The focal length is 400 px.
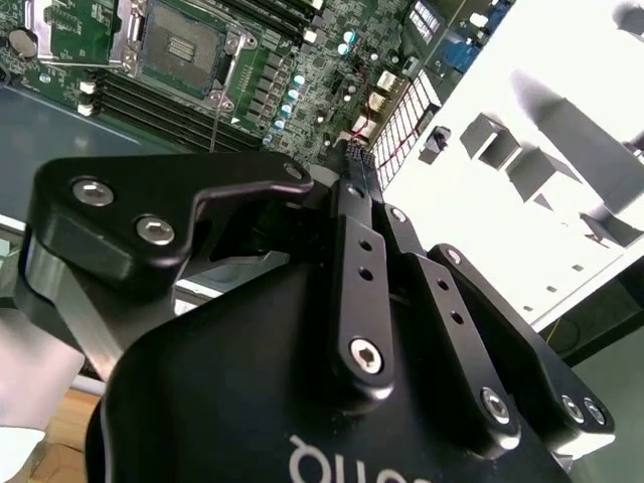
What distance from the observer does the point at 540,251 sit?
44.5cm

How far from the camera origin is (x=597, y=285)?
0.470m

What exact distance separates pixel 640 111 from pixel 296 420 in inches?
16.21

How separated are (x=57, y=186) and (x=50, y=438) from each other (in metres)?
1.322

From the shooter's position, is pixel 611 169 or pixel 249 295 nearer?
pixel 249 295

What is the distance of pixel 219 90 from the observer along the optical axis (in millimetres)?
326

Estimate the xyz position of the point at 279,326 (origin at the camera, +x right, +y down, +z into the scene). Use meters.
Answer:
(-0.008, 0.017, 0.077)

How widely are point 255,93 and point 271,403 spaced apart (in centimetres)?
30.0

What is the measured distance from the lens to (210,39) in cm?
30.2

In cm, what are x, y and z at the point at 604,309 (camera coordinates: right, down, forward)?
(118.1, 28.8, 163.7)

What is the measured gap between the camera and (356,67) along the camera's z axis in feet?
0.973

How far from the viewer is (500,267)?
0.462 meters

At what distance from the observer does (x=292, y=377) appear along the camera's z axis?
6.9 cm

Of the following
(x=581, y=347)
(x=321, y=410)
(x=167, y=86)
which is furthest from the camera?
(x=581, y=347)

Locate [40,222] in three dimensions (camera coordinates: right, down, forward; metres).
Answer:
(-0.050, -0.003, 0.070)

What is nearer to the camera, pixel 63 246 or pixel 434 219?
pixel 63 246

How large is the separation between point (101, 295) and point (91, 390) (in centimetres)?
114.1

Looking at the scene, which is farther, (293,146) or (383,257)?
(293,146)

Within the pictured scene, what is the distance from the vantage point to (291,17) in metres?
0.288

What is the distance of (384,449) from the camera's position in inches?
2.60

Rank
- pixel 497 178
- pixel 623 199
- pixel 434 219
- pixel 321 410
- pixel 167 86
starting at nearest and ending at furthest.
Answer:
pixel 321 410, pixel 623 199, pixel 167 86, pixel 497 178, pixel 434 219

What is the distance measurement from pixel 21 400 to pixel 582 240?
0.595 m

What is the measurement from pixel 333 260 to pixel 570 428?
0.208ft
